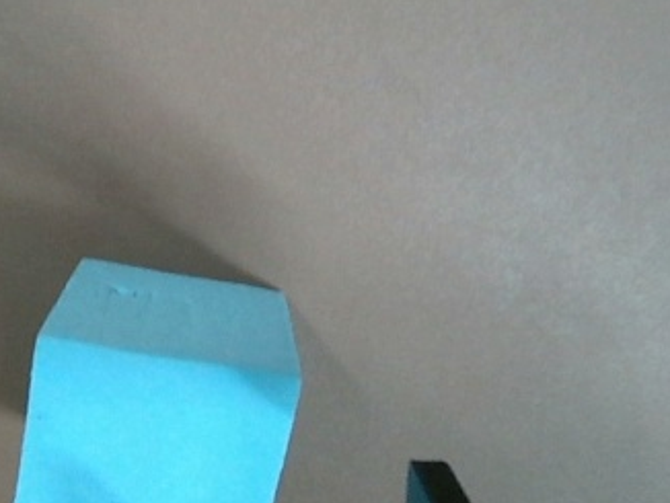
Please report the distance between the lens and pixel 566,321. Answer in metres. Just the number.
0.254
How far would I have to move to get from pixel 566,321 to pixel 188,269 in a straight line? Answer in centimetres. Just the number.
11.5
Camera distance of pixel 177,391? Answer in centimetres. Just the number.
17.8
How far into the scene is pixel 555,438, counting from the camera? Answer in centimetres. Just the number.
26.5
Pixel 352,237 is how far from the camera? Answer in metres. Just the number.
0.237
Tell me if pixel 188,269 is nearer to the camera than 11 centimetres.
no
